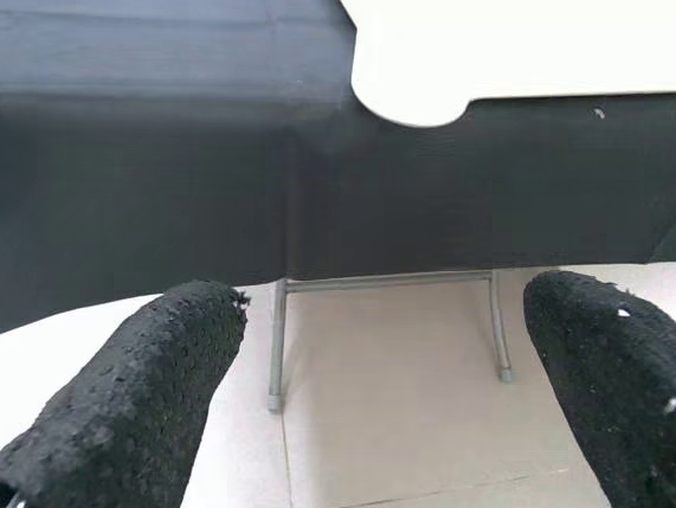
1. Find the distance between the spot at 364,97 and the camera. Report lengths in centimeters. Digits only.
23.6
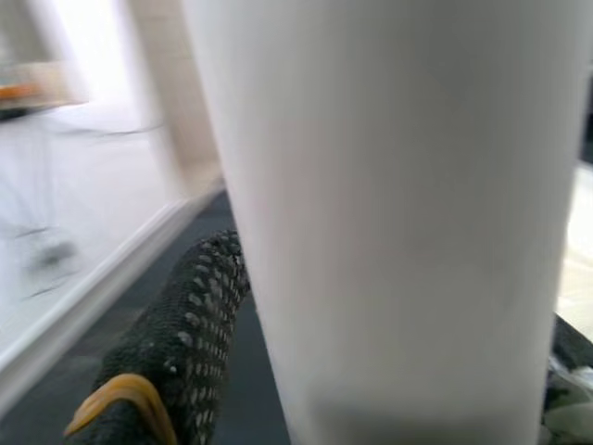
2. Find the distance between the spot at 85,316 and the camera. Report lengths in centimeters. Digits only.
38.8
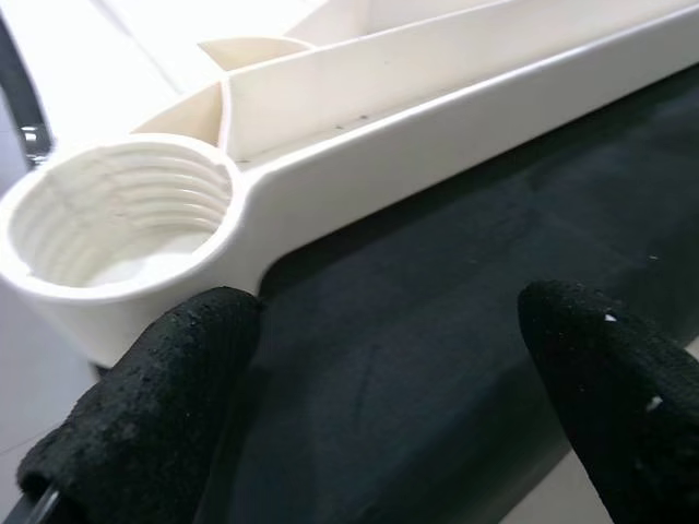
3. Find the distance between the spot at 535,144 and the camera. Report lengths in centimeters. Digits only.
20.0
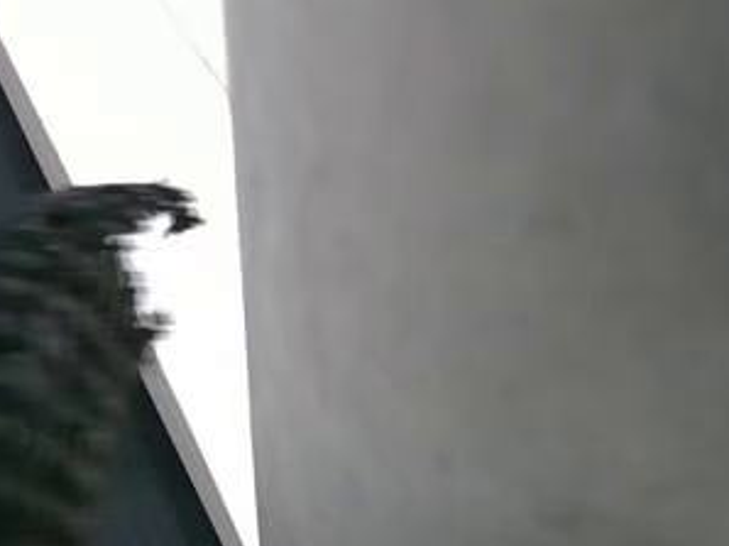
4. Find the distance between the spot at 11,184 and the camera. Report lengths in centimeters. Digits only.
20.3
